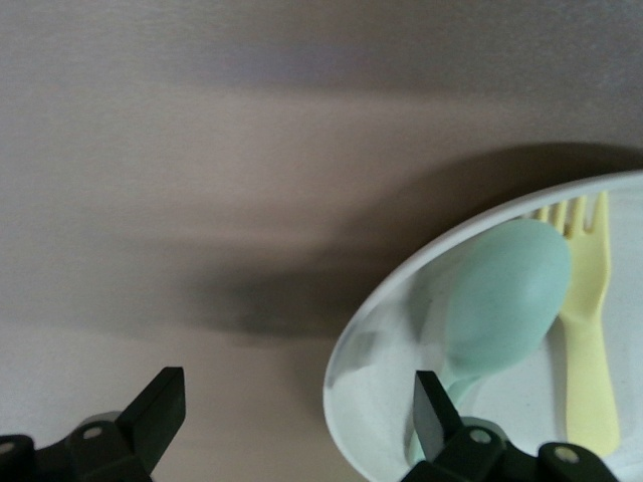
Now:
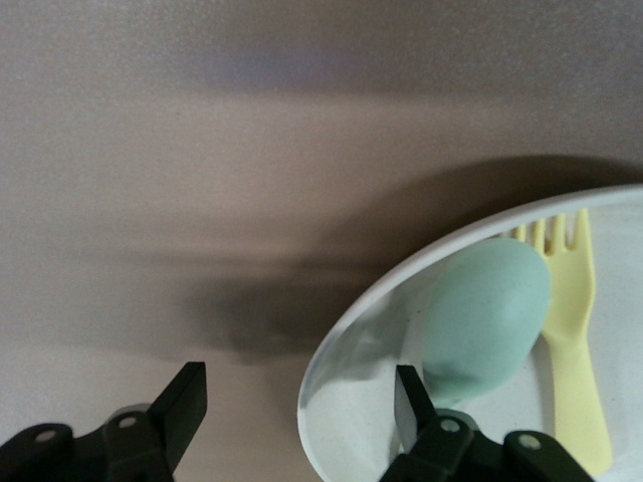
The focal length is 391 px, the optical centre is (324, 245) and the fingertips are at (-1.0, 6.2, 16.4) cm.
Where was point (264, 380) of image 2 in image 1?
[284, 360]
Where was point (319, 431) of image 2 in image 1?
[341, 407]
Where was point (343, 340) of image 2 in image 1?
[366, 323]
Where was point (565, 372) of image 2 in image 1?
[578, 353]
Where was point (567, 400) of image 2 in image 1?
[579, 381]
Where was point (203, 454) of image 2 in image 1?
[216, 435]
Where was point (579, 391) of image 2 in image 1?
[591, 373]
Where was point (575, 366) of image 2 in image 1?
[588, 347]
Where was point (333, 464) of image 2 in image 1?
[352, 441]
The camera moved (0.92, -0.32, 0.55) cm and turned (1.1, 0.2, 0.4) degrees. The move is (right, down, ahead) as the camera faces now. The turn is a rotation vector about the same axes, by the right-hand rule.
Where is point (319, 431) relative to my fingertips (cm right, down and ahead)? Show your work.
Same point in image 1: (341, 407)
Lens distortion: small
Without the rotation = (341, 407) rotated by (-1.1, -0.2, -0.4) degrees = (341, 416)
Shift in x = 341 − 319 = 22 px
Pixels from centre = 341 − 324 = 17 px
Depth = (focal length × move right − pixels from centre × move ahead) / shift = (391 × 0.92 − 17 × 0.55) / 22 = (359.72 − 9.35) / 22 = 350.37 / 22 = 15.9 cm
Right of the camera = (x − centre x) × depth / focal length = (319 − 324) × 15.9 / 391 = -0.2 cm
Down from the camera = (y − centre y) × depth / focal length = (431 − 245) × 15.9 / 391 = 7.6 cm
Offset = (right, down, depth) − fingertips = (-0.2, 7.6, 15.9) − (-1.0, 6.2, 16.4) = (0.8, 1.4, -0.5) cm
If I closed now, would that point be between the fingertips? maybe
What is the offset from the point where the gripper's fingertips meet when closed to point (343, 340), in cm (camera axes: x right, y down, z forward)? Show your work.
Same point in image 1: (366, 323)
Lens distortion: small
Without the rotation = (366, 323) rotated by (-1.1, -0.2, -0.4) degrees = (365, 331)
Shift in x = 365 − 343 = 22 px
Pixels from centre = 365 − 324 = 41 px
Depth = (focal length × move right − pixels from centre × move ahead) / shift = (391 × 0.92 − 41 × 0.55) / 22 = (359.72 − 22.55) / 22 = 337.17 / 22 = 15.3 cm
Right of the camera = (x − centre x) × depth / focal length = (343 − 324) × 15.3 / 391 = 0.7 cm
Down from the camera = (y − centre y) × depth / focal length = (340 − 245) × 15.3 / 391 = 3.7 cm
Offset = (right, down, depth) − fingertips = (0.7, 3.7, 15.3) − (-1.0, 6.2, 16.4) = (1.7, -2.5, -1.1) cm
If I closed now, would that point be between the fingertips? no
